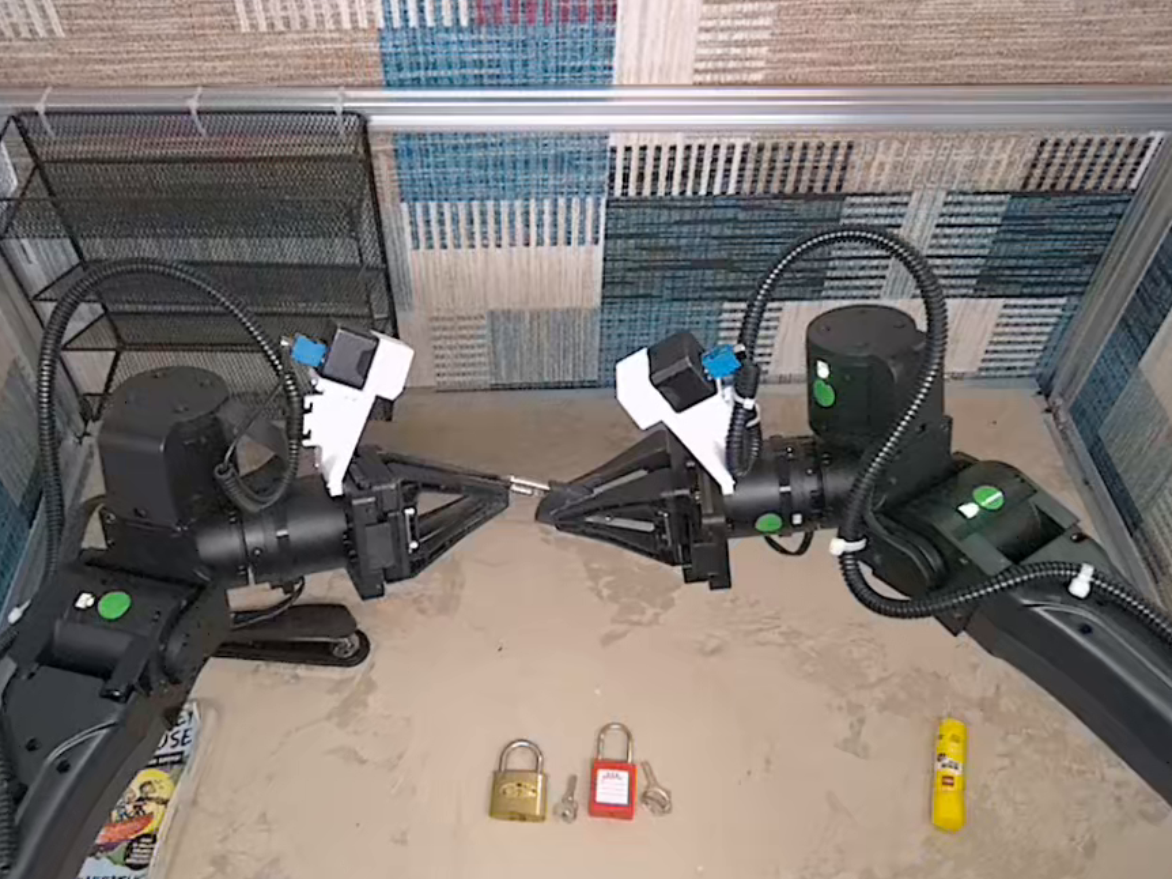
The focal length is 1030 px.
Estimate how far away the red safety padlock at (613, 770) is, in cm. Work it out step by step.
Actual size ≈ 9.3 cm
Opposite edges: (613, 719), (613, 821)
Apparent size = 821 − 719 = 102 px
Depth = focal length × actual size / apparent size = 1030 × 9.3 / 102 = 93.9 cm
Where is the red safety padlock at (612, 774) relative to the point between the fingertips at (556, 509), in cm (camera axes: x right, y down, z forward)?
5.6, 23.6, 27.1
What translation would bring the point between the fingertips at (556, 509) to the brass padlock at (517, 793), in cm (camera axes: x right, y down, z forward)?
-2.8, 25.2, 26.8
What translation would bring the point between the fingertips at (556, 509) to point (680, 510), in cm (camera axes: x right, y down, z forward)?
7.0, 0.0, -4.4
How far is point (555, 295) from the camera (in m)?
1.175
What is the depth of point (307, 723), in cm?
97.2
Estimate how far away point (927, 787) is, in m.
0.913
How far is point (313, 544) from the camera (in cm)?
57.4
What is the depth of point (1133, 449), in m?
1.152
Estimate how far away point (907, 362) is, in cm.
52.2
